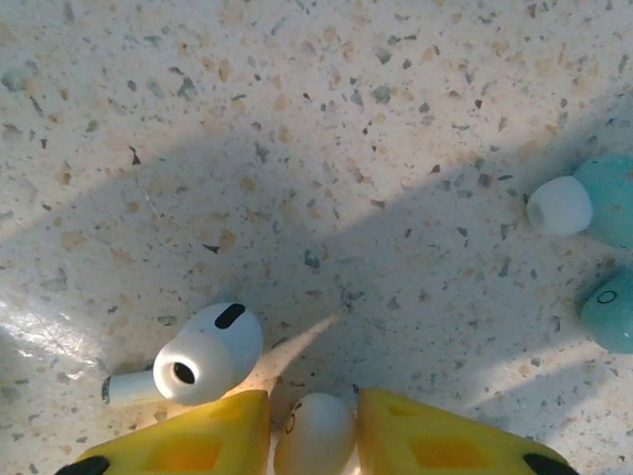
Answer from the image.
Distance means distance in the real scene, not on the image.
Between pixel column 2, row 285 and pixel column 10, row 60, the distance is 3.9cm.
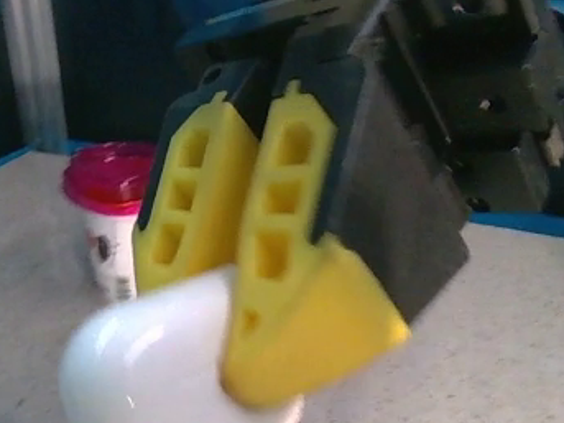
Between pixel column 101, row 92 and pixel column 240, row 71, the distance is 73.2cm.
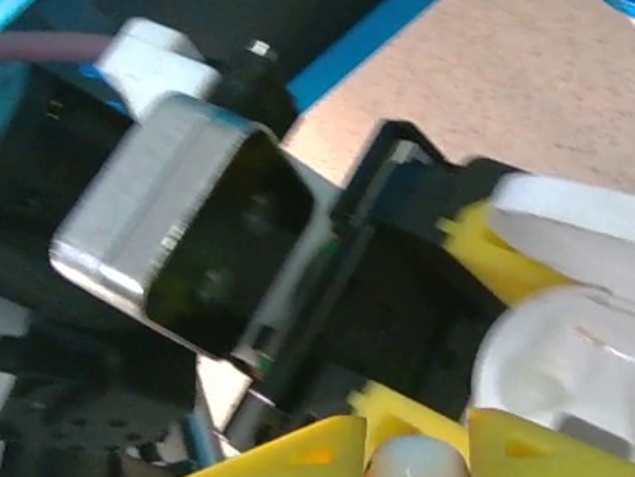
Between pixel column 522, row 159 and pixel column 276, row 222, the distance is 35.2cm.
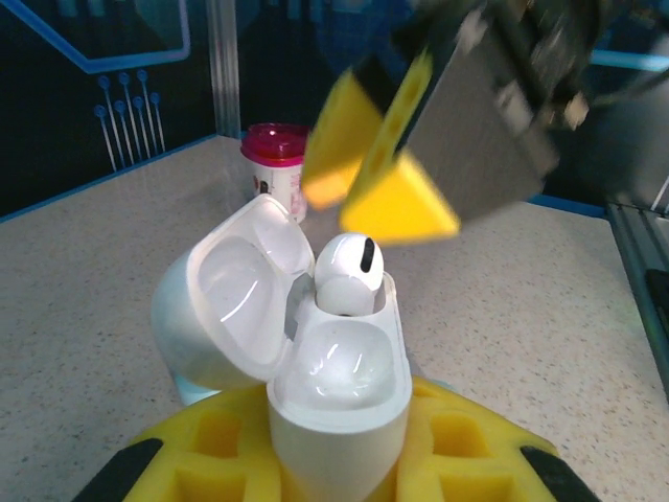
Between pixel column 164, row 107 and pixel column 302, row 249, the distance is 74.0cm.
